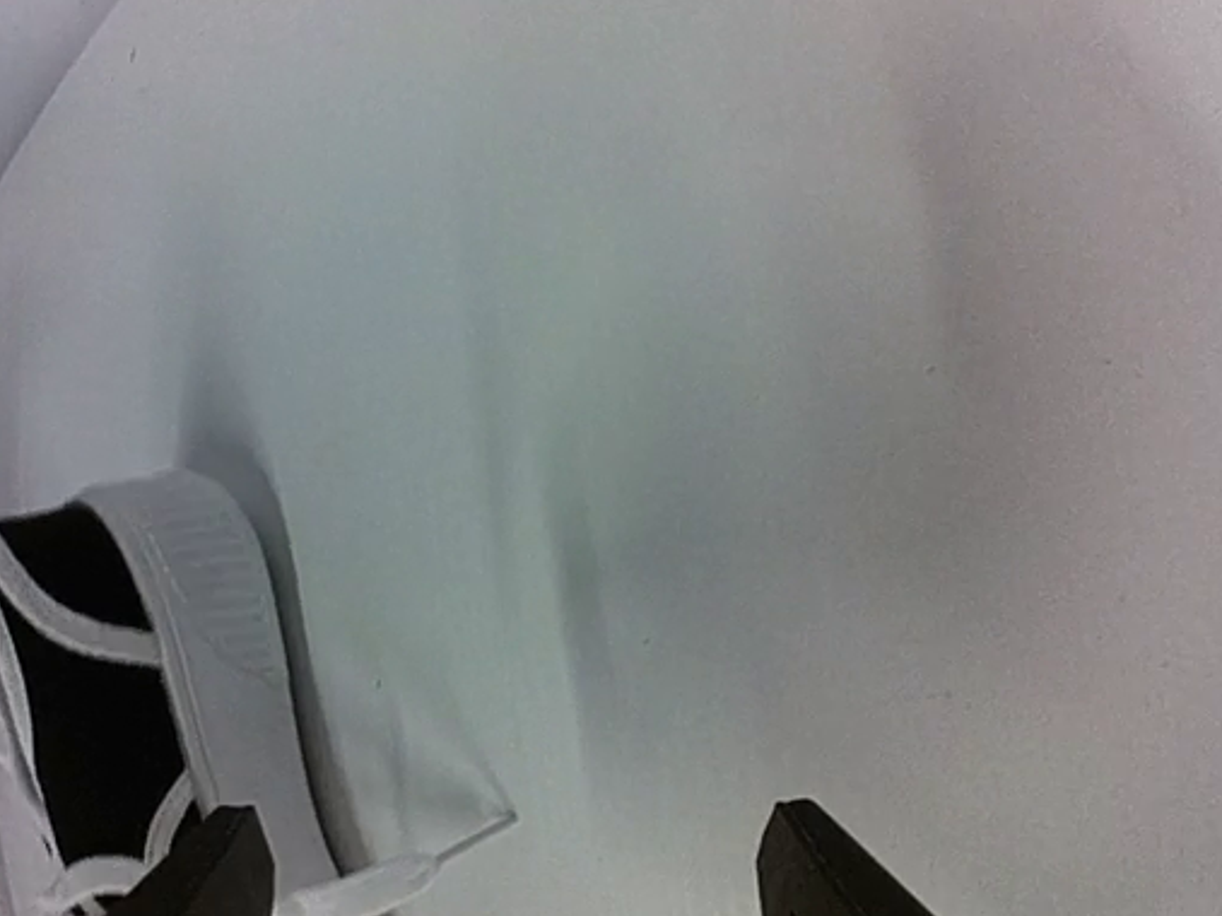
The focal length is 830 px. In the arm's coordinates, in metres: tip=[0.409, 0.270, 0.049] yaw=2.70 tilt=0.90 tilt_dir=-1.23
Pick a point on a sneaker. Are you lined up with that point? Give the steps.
Sneaker: at (116, 620)
Going straight down, the gripper lands at: (719, 758)
Gap right in the image: about -0.132 m
Gap up in the image: about 0.019 m
Image right, in the arm's axes = (cos(yaw), sin(yaw)) = (cos(2.70), sin(2.70)) = (-0.904, 0.427)
Image up, in the arm's axes = (-sin(yaw), cos(yaw)) = (-0.427, -0.904)
Move = gap right * image right + gap up * image up = -0.132 * (-0.904, 0.427) + 0.019 * (-0.427, -0.904) = (0.111, -0.074) m
Goal = tip + move = (0.409, 0.270) + (0.111, -0.074) = (0.520, 0.196) m
Length of the move = sqrt(0.111^2 + (-0.074)^2) = 0.133 m
Lined up (within 0.02 m)? 0.133 >= 0.02, so no
